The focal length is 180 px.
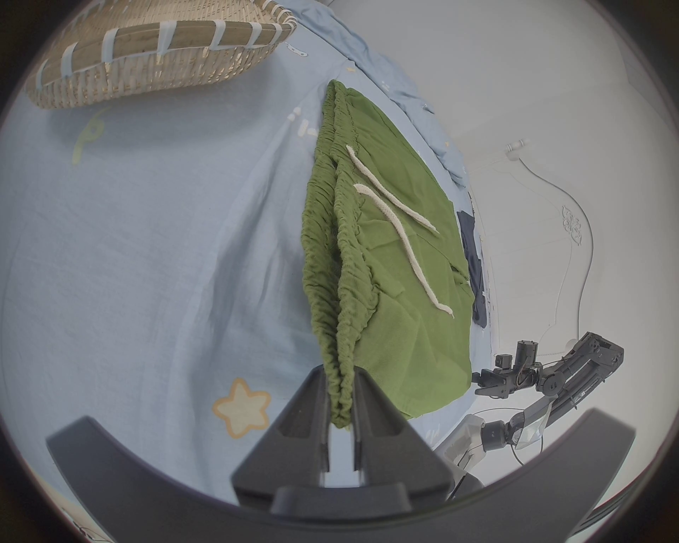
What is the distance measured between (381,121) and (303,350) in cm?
36.6

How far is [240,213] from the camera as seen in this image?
4.29 inches

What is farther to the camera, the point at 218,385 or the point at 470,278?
the point at 470,278

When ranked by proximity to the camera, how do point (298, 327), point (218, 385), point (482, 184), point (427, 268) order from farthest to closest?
point (482, 184) > point (427, 268) > point (298, 327) > point (218, 385)

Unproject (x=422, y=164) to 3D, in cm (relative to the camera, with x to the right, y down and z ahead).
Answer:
(18.6, -24.0, 35.1)

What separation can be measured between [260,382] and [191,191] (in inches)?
4.96

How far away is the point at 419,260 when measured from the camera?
0.699 ft

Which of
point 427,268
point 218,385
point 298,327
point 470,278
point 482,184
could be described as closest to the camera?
point 218,385

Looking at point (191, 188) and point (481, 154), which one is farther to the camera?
point (481, 154)

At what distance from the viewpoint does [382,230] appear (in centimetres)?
16.5

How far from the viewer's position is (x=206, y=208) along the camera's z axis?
95mm

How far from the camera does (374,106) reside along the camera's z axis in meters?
0.25

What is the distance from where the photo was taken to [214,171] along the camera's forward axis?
9.9 centimetres

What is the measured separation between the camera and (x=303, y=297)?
0.428 feet

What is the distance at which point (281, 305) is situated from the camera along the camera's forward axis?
11.9cm

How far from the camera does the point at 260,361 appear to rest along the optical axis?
0.332 feet

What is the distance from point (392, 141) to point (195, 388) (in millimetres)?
377

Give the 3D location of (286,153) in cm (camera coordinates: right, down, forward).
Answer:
(-4.5, -10.3, 14.0)

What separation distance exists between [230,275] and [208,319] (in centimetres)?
2.8

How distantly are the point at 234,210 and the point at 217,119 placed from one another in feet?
0.28

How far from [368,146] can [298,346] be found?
0.741 ft

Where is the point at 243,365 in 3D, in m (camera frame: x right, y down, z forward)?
(-0.056, 0.055, 0.094)
